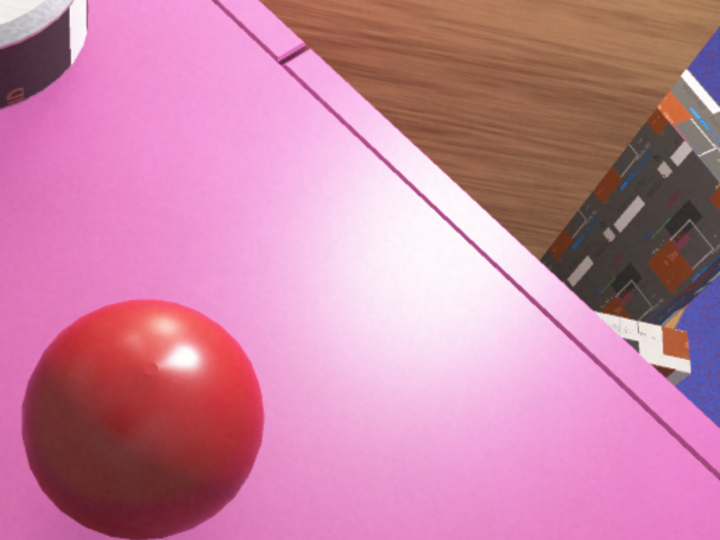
1. I need to know which is nearer the camera, the spot at pixel 455,401 or the ball @ 143,419.
The ball @ 143,419.
2. Where along the depth axis is the spot at pixel 589,210, counting from the camera? Answer in cm.
About 91.8 cm.
3. How far into the scene is the spot at pixel 582,285, counting from the camera? Answer in cm.
About 96.5 cm.
4. Work out how far the spot at pixel 59,350 is from the camera's viewpoint. Answer in cm.
About 21.2 cm.
